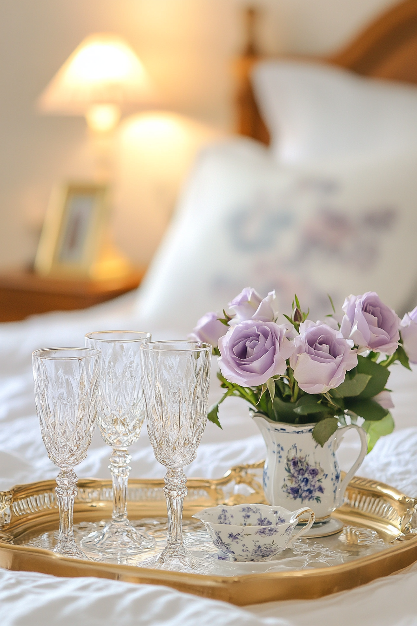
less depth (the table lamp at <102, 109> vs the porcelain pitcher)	the porcelain pitcher
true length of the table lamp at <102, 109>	18 inches
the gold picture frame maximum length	7 inches
